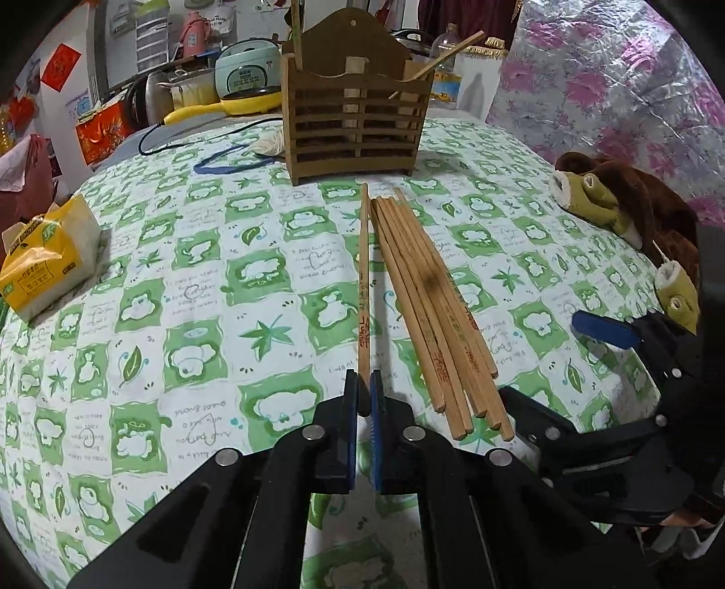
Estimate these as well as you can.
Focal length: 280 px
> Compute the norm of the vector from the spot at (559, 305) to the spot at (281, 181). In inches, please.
11.5 in.
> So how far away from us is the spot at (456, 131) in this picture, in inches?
17.7 in.
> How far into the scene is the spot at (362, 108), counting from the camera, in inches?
8.5 in.
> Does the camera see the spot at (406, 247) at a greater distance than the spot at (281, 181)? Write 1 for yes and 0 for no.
0
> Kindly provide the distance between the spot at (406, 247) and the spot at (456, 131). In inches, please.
16.3 in.
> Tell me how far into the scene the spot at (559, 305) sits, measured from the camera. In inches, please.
7.7 in.
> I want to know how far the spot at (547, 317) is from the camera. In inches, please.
7.3 in.
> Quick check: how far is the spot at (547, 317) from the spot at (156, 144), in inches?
26.1 in.
